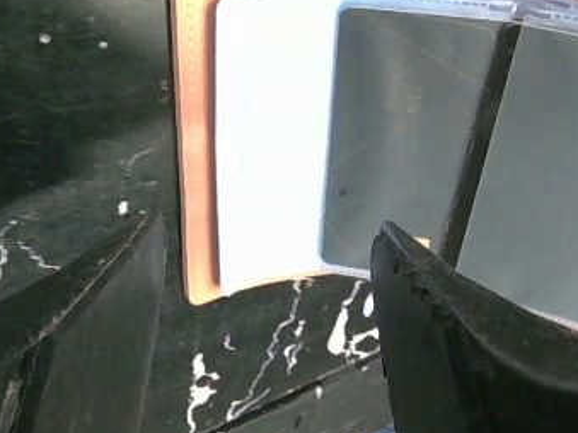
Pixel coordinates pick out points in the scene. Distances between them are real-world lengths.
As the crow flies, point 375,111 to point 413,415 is 9.4cm.
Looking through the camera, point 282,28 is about 16.3cm away.
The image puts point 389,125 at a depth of 18.1cm.
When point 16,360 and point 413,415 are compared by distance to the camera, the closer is point 16,360.
